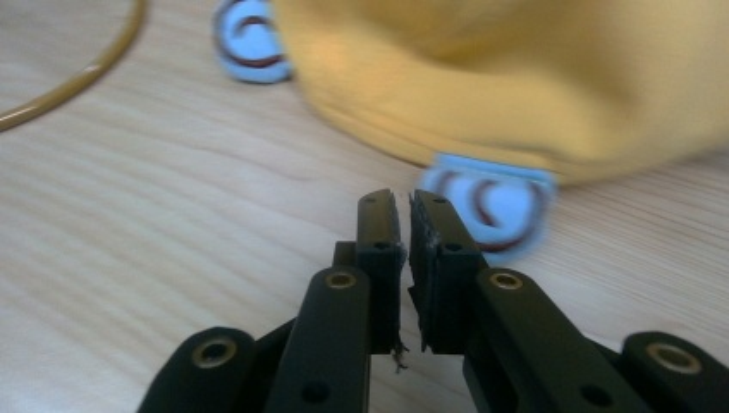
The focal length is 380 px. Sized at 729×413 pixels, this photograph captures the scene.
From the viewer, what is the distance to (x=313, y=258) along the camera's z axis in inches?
5.15

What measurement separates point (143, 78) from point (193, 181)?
0.067m

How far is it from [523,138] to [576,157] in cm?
1.9

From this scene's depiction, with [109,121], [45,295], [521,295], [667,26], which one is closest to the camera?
[521,295]

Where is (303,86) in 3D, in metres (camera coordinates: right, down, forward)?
(-0.025, -0.050, 0.156)

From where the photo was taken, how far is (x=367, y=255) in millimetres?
77

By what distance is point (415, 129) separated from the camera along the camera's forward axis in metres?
0.144

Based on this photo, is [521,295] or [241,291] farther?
[241,291]

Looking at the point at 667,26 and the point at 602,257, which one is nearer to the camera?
the point at 667,26

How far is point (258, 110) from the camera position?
16.4 cm

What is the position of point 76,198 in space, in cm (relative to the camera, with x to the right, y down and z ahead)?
(-10.8, -0.3, 13.9)

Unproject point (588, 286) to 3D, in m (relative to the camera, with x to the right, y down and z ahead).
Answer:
(0.078, 0.028, 0.129)

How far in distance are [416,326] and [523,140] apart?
0.250 ft

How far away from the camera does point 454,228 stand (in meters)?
0.085

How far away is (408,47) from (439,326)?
0.102 meters

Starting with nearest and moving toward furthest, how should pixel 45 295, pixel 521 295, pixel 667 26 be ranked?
pixel 521 295 < pixel 667 26 < pixel 45 295

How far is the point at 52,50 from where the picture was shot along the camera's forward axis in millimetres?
178

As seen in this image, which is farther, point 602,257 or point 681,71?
point 602,257

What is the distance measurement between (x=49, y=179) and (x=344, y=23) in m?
0.128

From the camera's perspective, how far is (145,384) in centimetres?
10.9

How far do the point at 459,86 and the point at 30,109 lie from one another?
17.5 cm

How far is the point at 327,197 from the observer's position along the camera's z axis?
5.65 inches

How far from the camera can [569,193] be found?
0.148m
